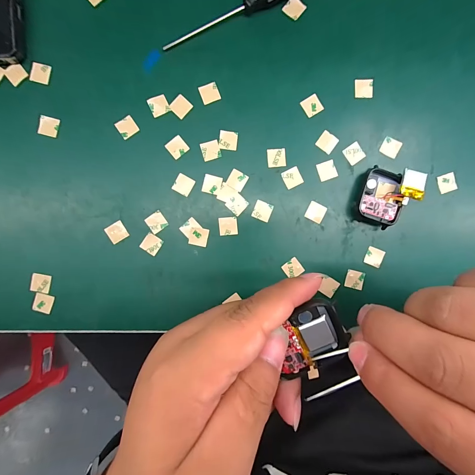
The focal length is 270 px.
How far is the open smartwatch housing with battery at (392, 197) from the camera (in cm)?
22.8
